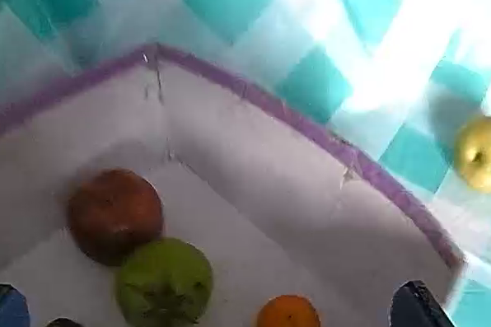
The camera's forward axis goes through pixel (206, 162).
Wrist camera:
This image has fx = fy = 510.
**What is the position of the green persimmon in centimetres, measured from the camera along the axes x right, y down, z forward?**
-2.7, 7.5, 28.4

